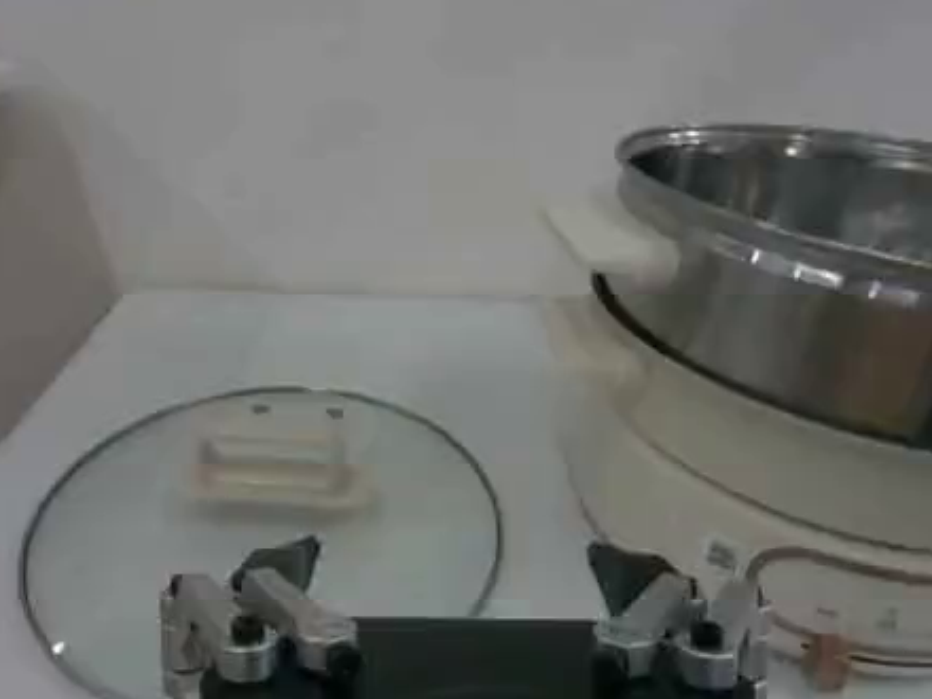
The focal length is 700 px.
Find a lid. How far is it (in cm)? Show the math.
Pixel: (246, 469)
Opposite edges: (27, 611), (474, 458)
Size in pixels = sqrt((474 - 27)**2 + (611 - 458)**2) = 472 px
Physical size ~ 28.8 cm
Depth = focal length * physical size / size in pixels = 700 * 28.8 / 472 = 42.7 cm
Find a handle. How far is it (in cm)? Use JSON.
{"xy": [619, 244], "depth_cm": 32.6}
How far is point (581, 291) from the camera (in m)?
0.731
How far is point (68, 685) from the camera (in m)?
0.338
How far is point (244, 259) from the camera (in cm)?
71.6
